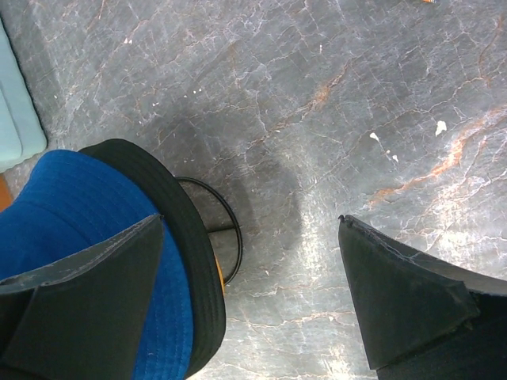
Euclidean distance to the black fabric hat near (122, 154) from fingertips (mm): 155
